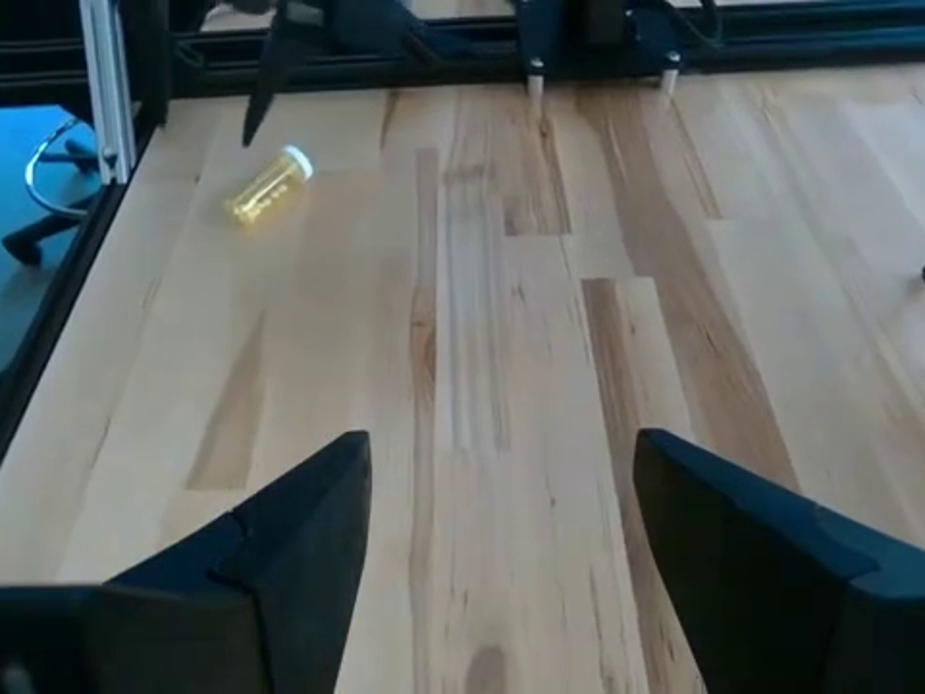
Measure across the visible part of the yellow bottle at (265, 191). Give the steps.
True size: about 6.5 cm
Opposite edges: (236, 219), (305, 155)
Size in pixels = sqrt((305 - 236)^2 + (219 - 155)^2) = 94 px
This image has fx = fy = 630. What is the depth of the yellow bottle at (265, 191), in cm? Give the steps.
Distance from the camera = focal length * true size / size in pixels = 630 * 6.5 / 94 = 43.6 cm
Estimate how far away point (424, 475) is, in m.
0.31
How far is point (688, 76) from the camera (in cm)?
50.7
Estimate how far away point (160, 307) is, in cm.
38.2
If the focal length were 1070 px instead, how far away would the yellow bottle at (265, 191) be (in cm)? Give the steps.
Distance from the camera = focal length * true size / size in pixels = 1070 * 6.5 / 94 = 74.0 cm
